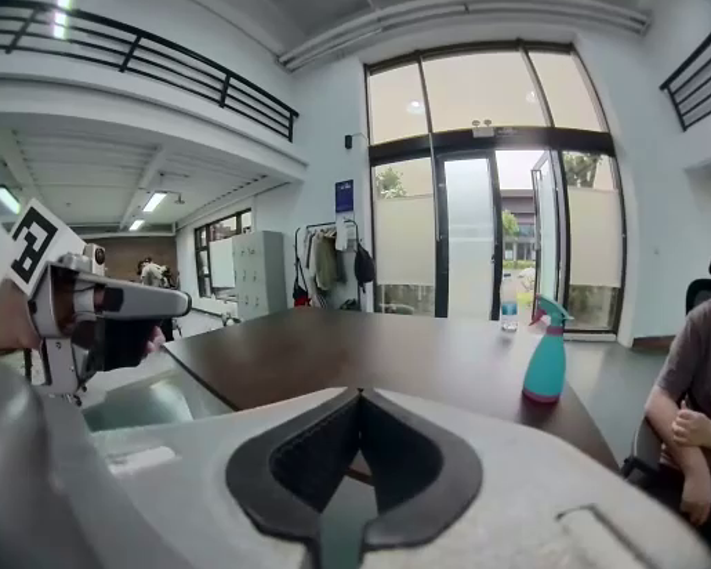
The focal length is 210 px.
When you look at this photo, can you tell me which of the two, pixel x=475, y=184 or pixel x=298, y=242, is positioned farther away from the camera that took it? pixel x=298, y=242
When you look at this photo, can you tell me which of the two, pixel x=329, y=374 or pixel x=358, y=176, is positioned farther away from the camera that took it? pixel x=358, y=176
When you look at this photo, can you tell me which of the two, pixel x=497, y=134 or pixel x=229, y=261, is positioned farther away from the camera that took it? pixel x=229, y=261
